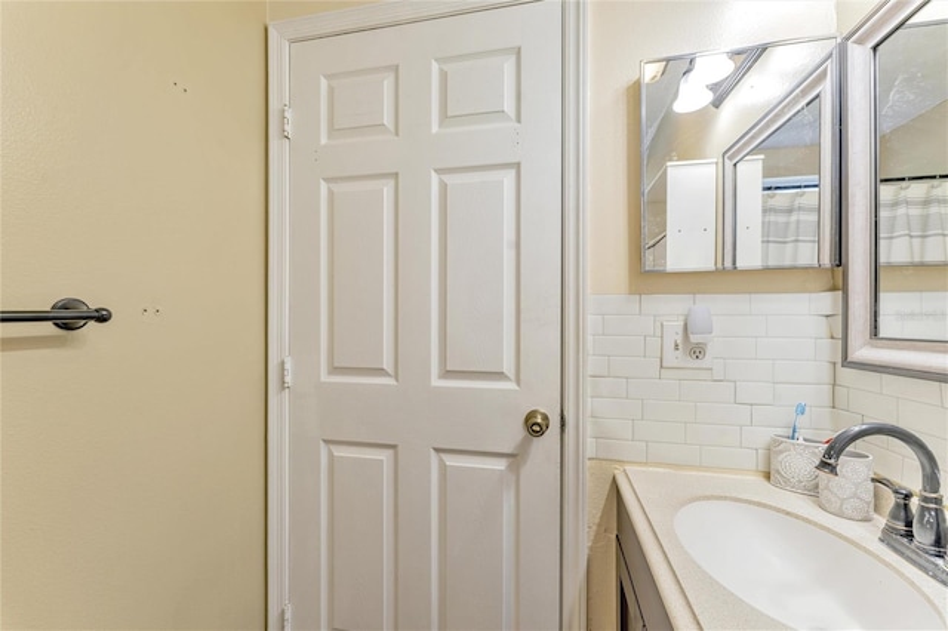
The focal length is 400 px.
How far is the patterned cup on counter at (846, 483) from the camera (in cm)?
77.0
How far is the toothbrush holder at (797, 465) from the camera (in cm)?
89.5
